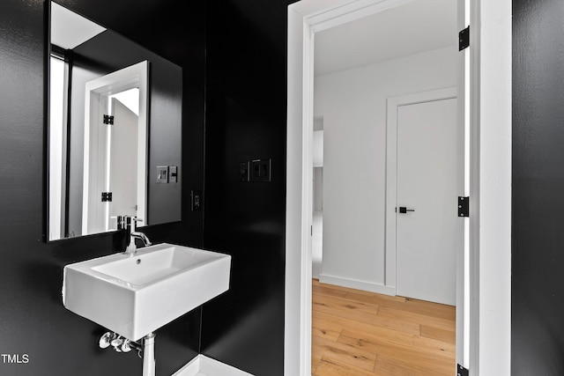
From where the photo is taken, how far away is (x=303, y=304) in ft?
4.37

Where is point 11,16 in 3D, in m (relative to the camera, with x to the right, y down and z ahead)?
(-0.97, -0.62, 0.89)

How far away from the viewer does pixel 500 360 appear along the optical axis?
0.94 m

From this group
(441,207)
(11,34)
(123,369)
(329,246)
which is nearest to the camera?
(11,34)

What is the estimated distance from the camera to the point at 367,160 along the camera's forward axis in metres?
2.91

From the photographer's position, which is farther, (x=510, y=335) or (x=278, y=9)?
(x=278, y=9)

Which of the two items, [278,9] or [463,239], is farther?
[278,9]

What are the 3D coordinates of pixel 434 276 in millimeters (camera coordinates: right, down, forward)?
(1590, 916, 2596)

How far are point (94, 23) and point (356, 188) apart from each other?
264 centimetres

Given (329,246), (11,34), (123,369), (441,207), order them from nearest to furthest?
(11,34)
(123,369)
(441,207)
(329,246)

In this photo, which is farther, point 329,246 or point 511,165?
point 329,246

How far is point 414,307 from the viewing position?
2.50 metres

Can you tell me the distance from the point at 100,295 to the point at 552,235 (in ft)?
5.43

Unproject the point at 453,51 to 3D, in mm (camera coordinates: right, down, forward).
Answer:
(1683, -1341, 2451)

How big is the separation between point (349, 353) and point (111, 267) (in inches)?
65.6

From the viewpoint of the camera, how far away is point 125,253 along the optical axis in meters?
1.21

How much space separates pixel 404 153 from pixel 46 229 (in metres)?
2.92

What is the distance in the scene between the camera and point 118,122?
1264 millimetres

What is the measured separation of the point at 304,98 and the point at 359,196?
1.89m

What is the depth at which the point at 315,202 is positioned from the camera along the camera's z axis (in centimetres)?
512

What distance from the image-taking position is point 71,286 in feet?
3.24

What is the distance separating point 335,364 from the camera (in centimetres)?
171

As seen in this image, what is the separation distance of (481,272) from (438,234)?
1.85 metres
